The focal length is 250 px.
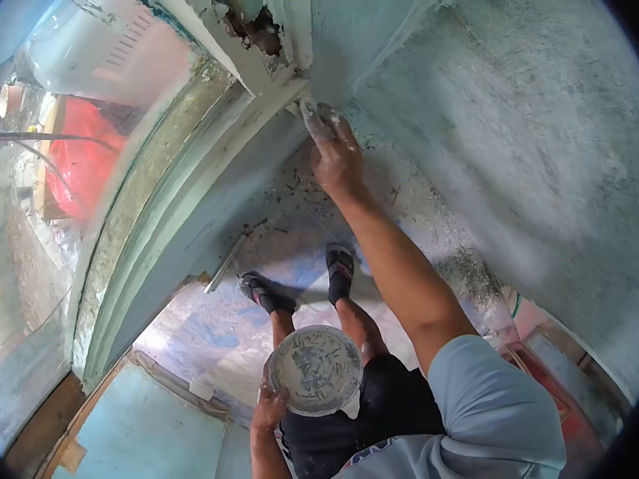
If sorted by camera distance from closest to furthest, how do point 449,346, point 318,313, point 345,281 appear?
point 449,346 → point 345,281 → point 318,313

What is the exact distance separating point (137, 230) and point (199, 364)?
1.27 meters

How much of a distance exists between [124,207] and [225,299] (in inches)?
36.42

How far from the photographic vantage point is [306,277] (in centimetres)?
104.5

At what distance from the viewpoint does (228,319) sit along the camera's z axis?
1.10m

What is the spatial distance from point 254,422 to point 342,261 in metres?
0.71

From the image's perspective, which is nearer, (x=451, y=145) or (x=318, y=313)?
(x=451, y=145)

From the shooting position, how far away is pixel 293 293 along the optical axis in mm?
1054

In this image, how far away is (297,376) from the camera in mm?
487

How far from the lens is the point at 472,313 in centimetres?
114.5

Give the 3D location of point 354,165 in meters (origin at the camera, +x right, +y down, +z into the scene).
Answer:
(0.051, -0.105, 0.340)

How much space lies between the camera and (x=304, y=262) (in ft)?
3.39

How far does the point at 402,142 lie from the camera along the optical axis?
848 millimetres

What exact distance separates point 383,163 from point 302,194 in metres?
0.35

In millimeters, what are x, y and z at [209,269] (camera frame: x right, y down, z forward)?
(-493, 140, 1024)

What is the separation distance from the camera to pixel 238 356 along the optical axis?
1.16 m

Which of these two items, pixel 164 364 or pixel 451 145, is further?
pixel 164 364

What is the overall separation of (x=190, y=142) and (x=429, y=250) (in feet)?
3.42

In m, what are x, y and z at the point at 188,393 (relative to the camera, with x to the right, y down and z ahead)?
(-0.780, 0.967, 1.130)

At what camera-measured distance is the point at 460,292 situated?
1.09 m

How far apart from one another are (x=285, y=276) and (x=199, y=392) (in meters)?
0.98

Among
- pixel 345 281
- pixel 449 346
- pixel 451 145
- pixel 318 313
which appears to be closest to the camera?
pixel 449 346
